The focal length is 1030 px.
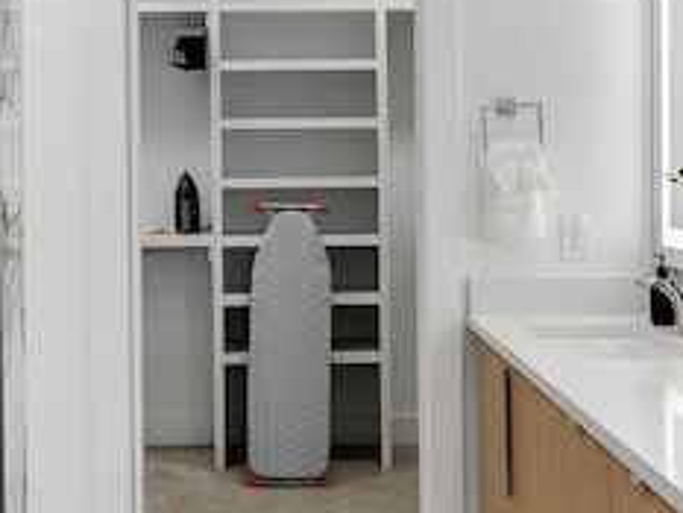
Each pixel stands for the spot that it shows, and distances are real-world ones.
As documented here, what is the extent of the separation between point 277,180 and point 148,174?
0.57 meters

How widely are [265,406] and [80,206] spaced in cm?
157

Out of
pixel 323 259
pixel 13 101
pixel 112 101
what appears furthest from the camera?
pixel 323 259

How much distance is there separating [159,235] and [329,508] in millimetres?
1256

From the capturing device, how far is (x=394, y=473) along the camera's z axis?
13.9ft

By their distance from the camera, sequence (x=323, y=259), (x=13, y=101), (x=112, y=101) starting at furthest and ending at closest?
(x=323, y=259), (x=112, y=101), (x=13, y=101)

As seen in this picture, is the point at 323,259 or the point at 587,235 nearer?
the point at 587,235

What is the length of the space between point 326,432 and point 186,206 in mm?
1074

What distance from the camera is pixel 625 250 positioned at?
9.55ft

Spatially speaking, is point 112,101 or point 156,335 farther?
point 156,335

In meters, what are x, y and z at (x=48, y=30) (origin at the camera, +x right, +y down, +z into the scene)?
(-0.77, -0.60, 2.62)

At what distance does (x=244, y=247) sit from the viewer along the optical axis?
14.3ft

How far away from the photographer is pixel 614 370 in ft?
7.02

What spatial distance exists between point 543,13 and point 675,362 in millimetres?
1022

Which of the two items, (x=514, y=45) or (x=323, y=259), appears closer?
(x=514, y=45)

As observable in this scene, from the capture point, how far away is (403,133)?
4546 mm

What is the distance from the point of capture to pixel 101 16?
262 centimetres

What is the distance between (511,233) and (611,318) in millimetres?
352

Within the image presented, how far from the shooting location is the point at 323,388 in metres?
4.05

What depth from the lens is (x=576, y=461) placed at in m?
1.96

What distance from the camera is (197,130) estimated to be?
4398mm

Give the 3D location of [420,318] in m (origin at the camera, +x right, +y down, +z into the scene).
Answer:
(0.20, 0.16, 2.88)

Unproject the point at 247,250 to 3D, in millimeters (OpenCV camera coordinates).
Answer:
(-409, -28, 4420)
